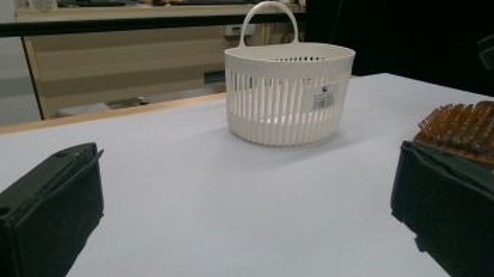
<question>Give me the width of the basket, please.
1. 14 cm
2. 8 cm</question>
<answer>1</answer>
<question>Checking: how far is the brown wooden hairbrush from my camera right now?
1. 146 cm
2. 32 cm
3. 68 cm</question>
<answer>2</answer>
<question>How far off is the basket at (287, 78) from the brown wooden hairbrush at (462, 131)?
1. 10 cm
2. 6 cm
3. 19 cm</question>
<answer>3</answer>
